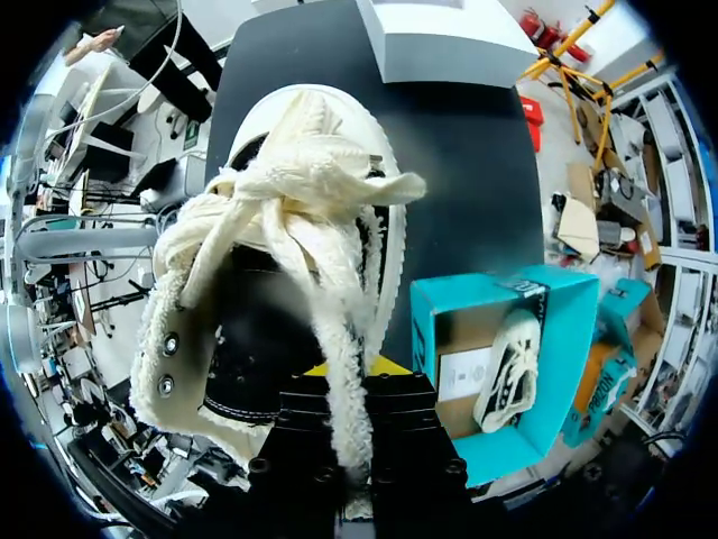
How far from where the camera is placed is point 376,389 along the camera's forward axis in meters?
0.08

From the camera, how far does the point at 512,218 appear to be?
0.37 meters

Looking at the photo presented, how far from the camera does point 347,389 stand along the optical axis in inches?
2.87

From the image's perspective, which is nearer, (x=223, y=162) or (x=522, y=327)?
(x=522, y=327)

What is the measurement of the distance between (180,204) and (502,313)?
133.4 centimetres

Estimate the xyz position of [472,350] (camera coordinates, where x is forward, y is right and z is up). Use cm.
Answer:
(39.0, 20.8, -15.6)

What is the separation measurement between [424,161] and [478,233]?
15.6cm

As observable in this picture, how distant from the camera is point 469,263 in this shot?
384mm

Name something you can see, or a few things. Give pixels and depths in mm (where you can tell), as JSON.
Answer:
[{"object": "shoebox", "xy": [539, 316], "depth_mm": 363}, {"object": "sneaker", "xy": [282, 258]}]

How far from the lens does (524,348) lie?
0.32 m

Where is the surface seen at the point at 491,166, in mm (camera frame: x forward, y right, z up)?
(362, 240, 185)

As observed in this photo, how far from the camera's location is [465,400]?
0.40 metres

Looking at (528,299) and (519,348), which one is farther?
(528,299)

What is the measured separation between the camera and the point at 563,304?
300 millimetres

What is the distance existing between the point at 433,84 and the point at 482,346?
0.52m

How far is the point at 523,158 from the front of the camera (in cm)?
35.4

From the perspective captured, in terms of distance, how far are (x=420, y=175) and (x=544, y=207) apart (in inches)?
44.68

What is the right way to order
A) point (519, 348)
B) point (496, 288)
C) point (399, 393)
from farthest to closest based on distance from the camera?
point (519, 348), point (496, 288), point (399, 393)
